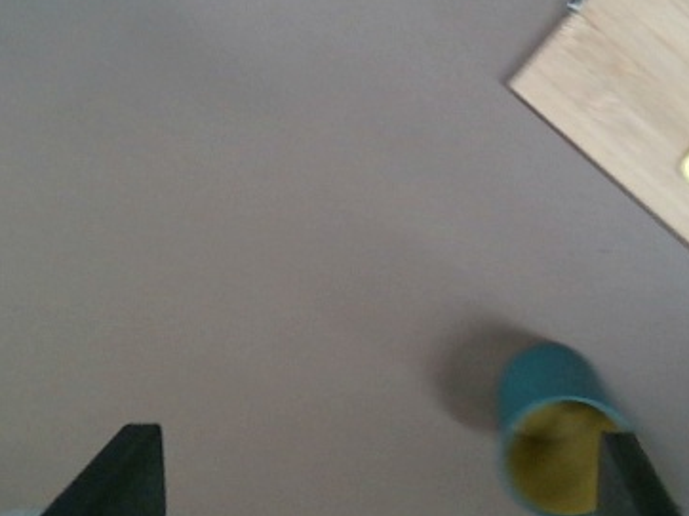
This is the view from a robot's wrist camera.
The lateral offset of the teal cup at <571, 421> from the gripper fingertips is 11.2 cm to the right.
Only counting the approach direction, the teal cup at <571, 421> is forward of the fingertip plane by 35.2 cm.
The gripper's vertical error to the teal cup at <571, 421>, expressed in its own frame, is 13.4 cm down.
